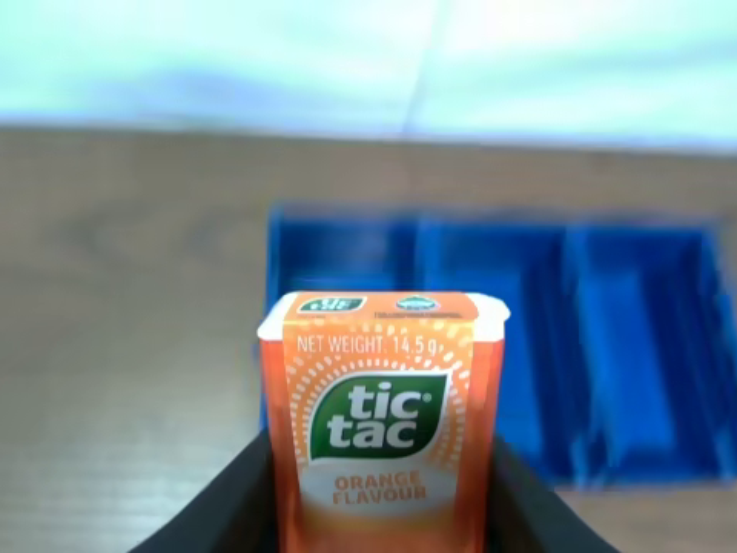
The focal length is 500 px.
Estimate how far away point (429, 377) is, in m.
0.072
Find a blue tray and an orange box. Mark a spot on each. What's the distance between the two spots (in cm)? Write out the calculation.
Blue tray: pixel (630, 409), depth ≈ 36.2 cm
Orange box: pixel (380, 358), depth ≈ 7.2 cm
Gap across the image ≈ 20.6 cm
Depth gap = 36.2 - 7.2 = 29.0 cm
Distance = √(gap across the image² + depth gap²) = √(20.6² + 29.0²) = 35.6 cm
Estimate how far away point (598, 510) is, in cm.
34.7
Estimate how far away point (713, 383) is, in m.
0.316
